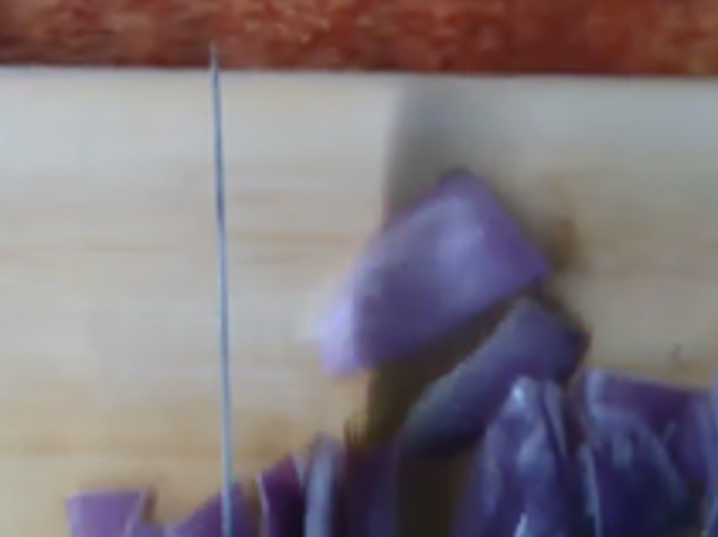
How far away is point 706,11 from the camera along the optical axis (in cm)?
32.4

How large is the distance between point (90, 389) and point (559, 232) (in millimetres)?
99

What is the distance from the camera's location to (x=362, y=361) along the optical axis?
1.017 ft

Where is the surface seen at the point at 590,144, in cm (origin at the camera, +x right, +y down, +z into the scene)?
(4.6, -2.5, 31.0)

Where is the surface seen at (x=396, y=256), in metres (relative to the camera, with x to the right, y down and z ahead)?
(0.007, -0.002, 0.307)

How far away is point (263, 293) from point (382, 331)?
2.5 centimetres

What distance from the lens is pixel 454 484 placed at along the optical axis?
31.1 cm

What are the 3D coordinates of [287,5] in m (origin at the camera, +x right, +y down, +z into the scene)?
(-0.015, -0.055, 0.320)

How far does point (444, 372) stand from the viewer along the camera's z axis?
0.311m

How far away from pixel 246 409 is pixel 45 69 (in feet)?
0.262

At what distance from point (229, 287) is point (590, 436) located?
0.253 feet

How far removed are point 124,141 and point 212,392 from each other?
5.4cm

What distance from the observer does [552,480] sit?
0.995ft

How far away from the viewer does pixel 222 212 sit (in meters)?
0.306

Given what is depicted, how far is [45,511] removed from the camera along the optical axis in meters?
0.310

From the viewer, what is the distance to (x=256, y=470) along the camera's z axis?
1.022 ft

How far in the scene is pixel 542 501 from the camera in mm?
303

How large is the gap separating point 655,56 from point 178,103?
3.96 inches
